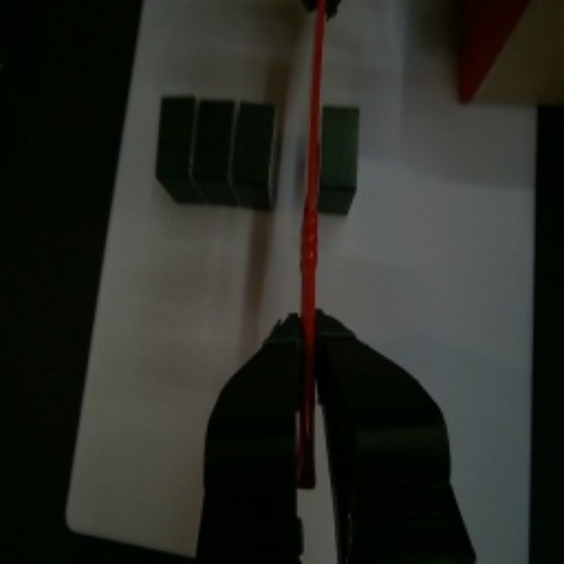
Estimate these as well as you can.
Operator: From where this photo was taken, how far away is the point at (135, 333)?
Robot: roughly 23.2 centimeters
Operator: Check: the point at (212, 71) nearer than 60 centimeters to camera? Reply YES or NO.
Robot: YES
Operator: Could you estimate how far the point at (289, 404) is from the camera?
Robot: roughly 7.9 centimeters
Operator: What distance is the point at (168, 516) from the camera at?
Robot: roughly 21.6 centimeters
